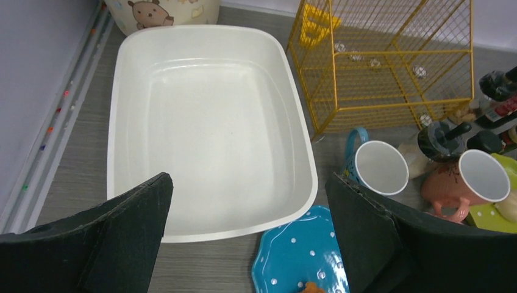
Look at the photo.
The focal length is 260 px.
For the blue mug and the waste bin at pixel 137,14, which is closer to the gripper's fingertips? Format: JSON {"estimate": "blue mug"}
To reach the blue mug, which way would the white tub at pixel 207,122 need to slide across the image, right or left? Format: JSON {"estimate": "right"}
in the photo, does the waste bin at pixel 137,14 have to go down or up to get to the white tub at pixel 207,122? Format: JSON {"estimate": "down"}
